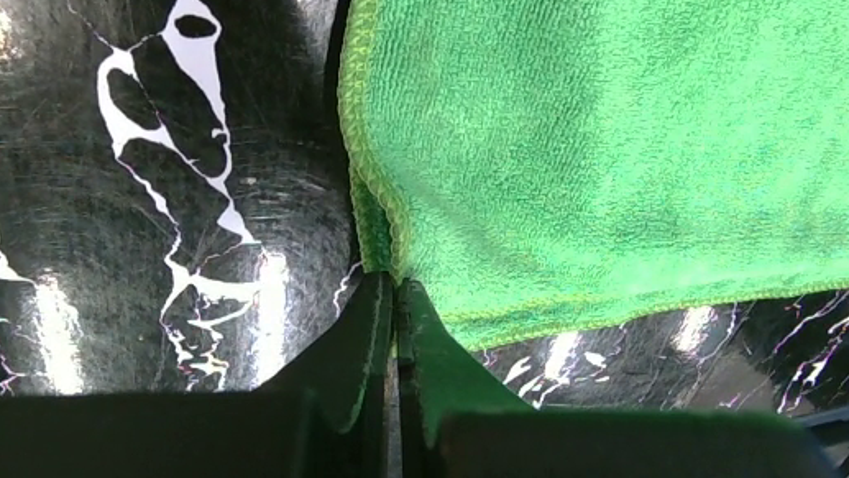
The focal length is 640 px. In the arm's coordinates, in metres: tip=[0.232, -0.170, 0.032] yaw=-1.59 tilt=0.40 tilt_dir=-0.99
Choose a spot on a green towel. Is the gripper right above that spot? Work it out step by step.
Green towel: at (634, 94)
Where the gripper would land: (373, 247)
Error right in the picture ≈ 0.068 m
Error up in the picture ≈ 0.033 m
Picture right, in the arm's axes = (cos(yaw), sin(yaw)) = (cos(-1.59), sin(-1.59)) = (-0.019, -1.000)
Picture up, in the arm's axes = (-sin(yaw), cos(yaw)) = (1.000, -0.019)
Move = error right · picture right + error up · picture up = 0.068 · (-0.019, -1.000) + 0.033 · (1.000, -0.019) = (0.032, -0.069) m
Target = tip + move = (0.232, -0.170) + (0.032, -0.069) = (0.264, -0.239) m
Distance to move = √(0.032² + (-0.069)²) = 0.076 m
Lined up (within 0.02 m)? 0.076 ≥ 0.02, so no
